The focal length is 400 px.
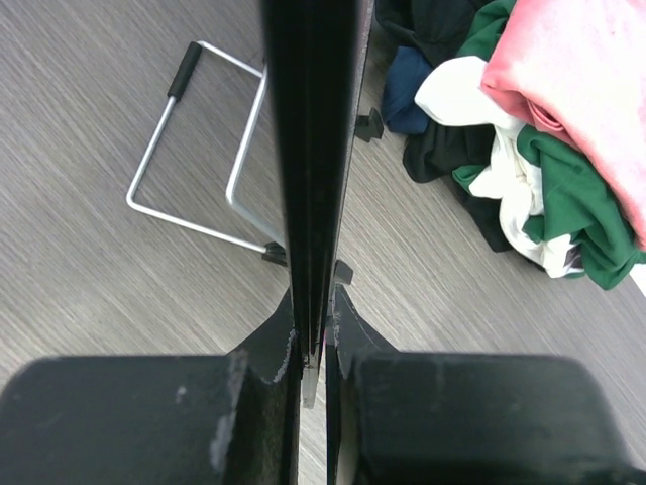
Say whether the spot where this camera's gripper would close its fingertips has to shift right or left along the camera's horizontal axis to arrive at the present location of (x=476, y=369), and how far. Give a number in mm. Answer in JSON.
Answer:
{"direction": "right", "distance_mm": 16}

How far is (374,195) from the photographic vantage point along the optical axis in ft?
1.240

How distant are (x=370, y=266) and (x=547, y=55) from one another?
209 mm

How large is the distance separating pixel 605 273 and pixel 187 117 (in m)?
0.402

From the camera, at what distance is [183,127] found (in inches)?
12.03

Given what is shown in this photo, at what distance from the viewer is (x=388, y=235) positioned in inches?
14.79

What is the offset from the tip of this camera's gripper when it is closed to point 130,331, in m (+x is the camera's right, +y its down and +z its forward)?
(-0.125, 0.040, 0.113)

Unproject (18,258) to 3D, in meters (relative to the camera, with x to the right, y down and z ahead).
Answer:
(-0.189, 0.008, 0.242)

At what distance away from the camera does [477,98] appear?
1.026 ft

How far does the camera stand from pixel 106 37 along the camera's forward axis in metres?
0.292

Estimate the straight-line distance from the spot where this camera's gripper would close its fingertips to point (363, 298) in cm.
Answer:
20.7

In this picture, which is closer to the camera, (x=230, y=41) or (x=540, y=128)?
(x=540, y=128)

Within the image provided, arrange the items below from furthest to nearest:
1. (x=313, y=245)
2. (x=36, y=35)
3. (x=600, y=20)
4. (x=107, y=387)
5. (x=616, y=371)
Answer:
(x=616, y=371), (x=600, y=20), (x=36, y=35), (x=313, y=245), (x=107, y=387)

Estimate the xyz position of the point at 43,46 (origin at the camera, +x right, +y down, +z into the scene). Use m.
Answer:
(-0.194, -0.137, 0.271)

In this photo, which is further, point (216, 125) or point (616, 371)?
point (616, 371)

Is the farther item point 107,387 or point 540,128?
point 540,128

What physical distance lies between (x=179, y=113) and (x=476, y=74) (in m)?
0.235

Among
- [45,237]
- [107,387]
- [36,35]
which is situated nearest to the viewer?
[107,387]

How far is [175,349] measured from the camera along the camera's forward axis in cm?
27.3

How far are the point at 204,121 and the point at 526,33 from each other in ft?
0.812

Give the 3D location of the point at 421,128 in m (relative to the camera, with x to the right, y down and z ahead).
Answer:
(0.091, -0.108, 0.368)

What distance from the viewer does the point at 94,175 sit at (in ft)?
0.886

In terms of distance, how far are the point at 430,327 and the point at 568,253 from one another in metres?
0.155

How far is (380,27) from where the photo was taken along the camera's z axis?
1.268 ft

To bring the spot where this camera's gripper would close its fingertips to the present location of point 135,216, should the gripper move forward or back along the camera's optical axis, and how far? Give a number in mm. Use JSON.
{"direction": "forward", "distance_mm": 128}

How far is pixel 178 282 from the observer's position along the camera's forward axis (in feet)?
0.926

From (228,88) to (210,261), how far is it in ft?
0.483
